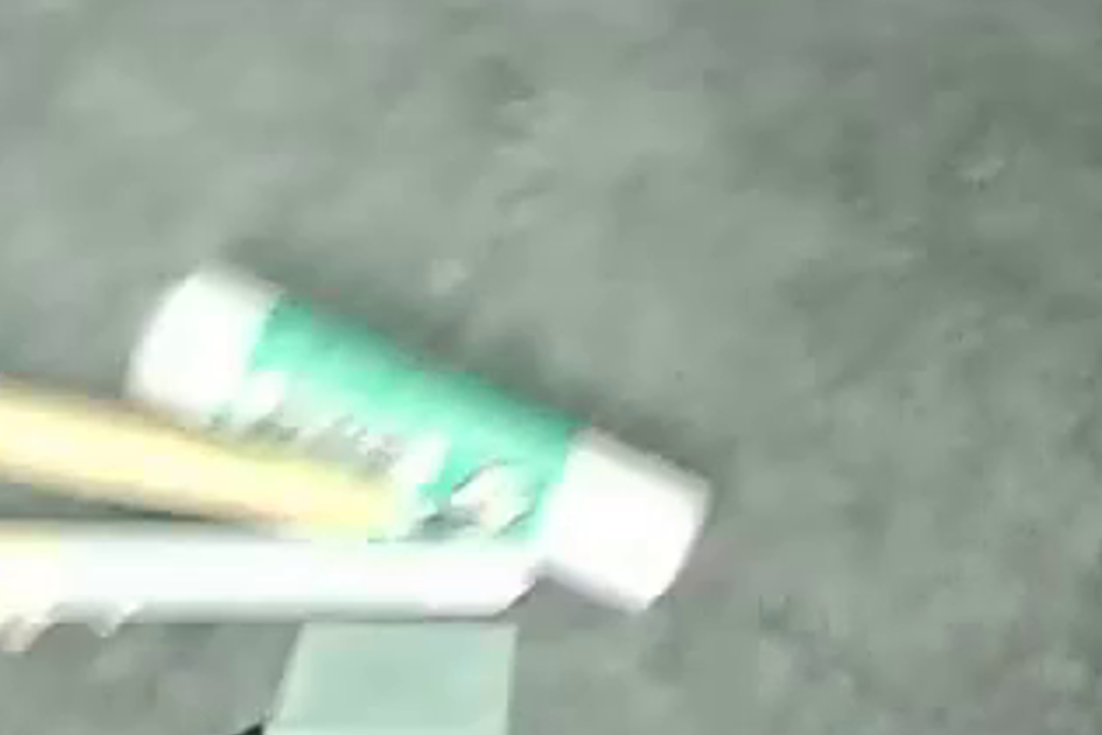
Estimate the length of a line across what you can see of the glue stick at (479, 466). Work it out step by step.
Real size ≈ 8.8 cm
Edges: (147, 320), (685, 557)
Apparent size = √((685 − 147)² + (557 − 320)²) = 588 px
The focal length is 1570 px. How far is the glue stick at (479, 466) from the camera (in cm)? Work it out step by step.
Distance = focal length × real size / apparent size = 1570 × 8.8 / 588 = 23.5 cm
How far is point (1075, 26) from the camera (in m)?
0.23
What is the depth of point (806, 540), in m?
0.24
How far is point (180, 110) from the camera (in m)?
0.23
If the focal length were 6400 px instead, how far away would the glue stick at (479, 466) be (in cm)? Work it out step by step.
Distance = focal length × real size / apparent size = 6400 × 8.8 / 588 = 95.8 cm
